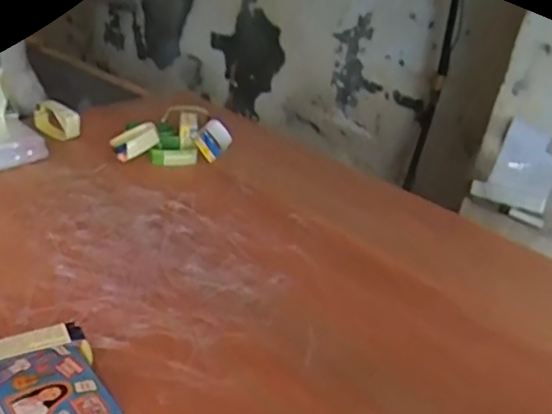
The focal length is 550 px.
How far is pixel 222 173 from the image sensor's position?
776 mm

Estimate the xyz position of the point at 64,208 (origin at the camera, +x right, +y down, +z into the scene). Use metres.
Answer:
(-0.234, 0.001, 0.609)

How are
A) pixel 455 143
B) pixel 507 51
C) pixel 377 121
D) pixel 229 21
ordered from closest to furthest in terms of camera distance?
pixel 507 51 < pixel 455 143 < pixel 377 121 < pixel 229 21

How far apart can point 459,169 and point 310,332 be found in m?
0.621

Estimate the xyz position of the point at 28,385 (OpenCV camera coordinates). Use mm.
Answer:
(-171, 123, 381)

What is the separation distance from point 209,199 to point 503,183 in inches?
20.74

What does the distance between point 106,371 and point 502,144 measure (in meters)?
0.716

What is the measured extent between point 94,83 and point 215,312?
0.793 m

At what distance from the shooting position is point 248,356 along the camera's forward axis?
451 mm

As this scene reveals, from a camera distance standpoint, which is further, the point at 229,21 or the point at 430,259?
the point at 229,21

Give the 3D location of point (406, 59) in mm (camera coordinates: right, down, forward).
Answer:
(287, -325, 1215)

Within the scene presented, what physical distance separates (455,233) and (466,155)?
36.2 cm

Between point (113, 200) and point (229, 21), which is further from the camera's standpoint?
point (229, 21)

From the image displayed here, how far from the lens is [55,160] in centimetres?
71.6

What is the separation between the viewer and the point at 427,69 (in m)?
1.151

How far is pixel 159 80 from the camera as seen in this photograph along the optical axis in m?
2.036

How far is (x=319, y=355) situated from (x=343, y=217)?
0.801 ft

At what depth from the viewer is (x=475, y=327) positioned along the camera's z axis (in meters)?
0.523

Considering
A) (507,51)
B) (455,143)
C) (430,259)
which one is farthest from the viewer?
(455,143)

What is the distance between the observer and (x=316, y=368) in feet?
1.485

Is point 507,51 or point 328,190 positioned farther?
point 507,51

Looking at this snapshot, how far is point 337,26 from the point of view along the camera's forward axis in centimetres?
134.4

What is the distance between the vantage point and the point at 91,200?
0.631 metres
